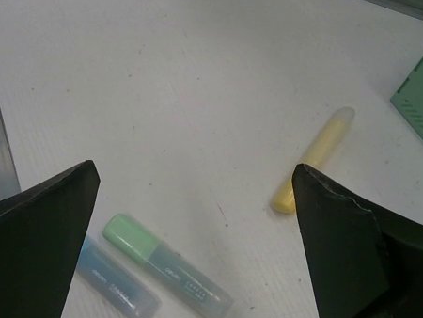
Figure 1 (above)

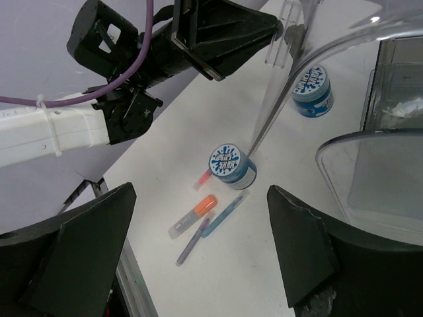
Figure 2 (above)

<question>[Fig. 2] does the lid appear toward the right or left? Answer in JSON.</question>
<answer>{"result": "right"}</answer>
